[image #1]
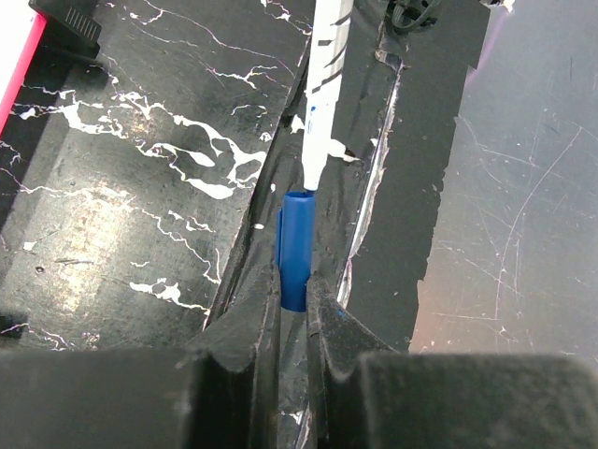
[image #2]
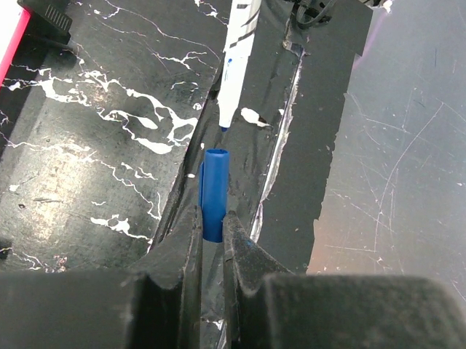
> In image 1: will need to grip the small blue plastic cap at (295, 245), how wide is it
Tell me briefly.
Approximately 1.2 cm.
